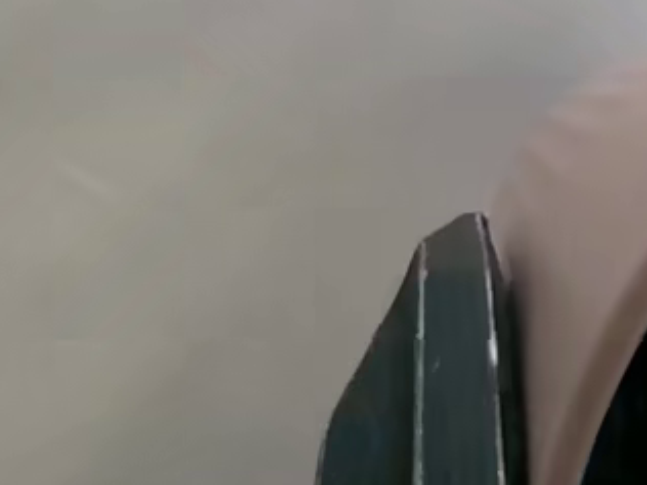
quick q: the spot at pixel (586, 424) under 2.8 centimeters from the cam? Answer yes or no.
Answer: no
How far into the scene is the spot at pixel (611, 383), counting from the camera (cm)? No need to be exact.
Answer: 6
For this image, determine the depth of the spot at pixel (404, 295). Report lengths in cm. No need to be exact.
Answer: 7
